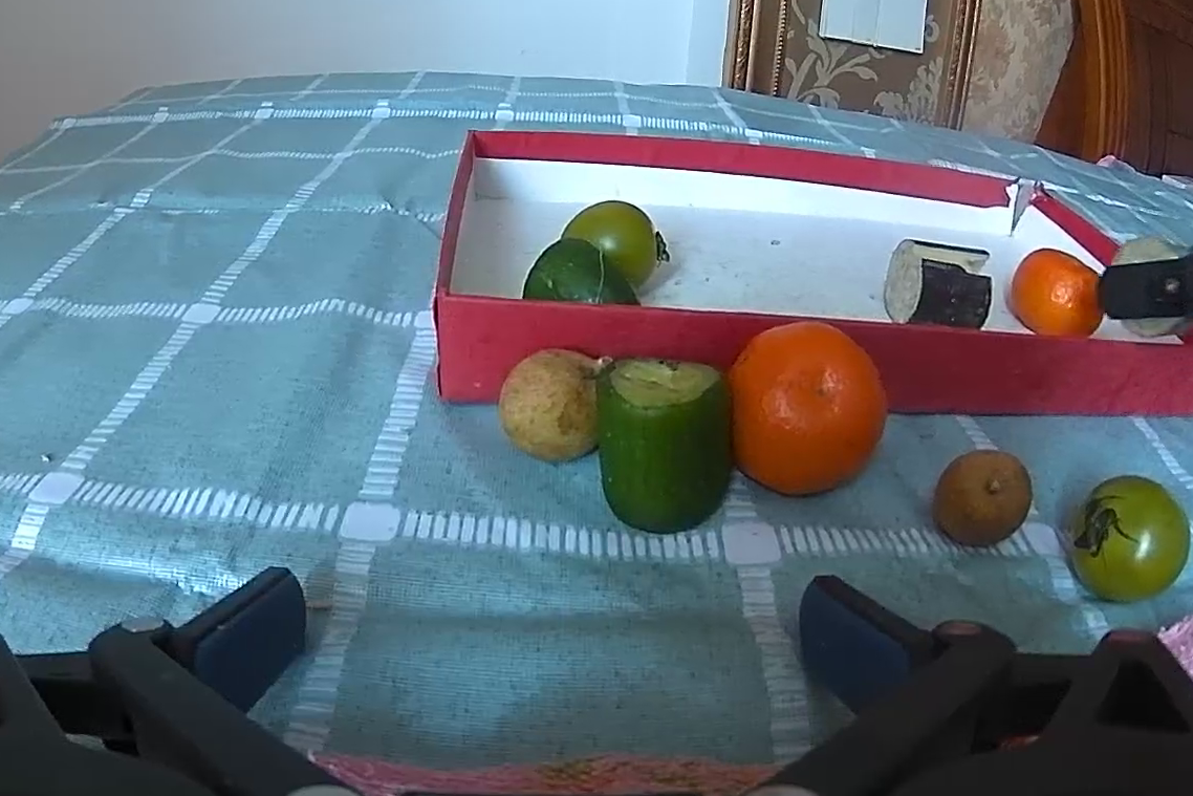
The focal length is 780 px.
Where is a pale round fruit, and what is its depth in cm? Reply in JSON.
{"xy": [547, 415], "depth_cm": 19.3}
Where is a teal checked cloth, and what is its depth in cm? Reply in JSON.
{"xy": [102, 357], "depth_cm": 23.5}
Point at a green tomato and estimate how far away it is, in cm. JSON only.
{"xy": [1129, 537], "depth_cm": 14.9}
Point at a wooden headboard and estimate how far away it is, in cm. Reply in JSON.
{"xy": [1171, 65], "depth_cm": 96.9}
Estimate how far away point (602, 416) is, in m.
0.18
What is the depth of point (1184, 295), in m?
0.16
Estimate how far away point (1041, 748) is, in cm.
6.1
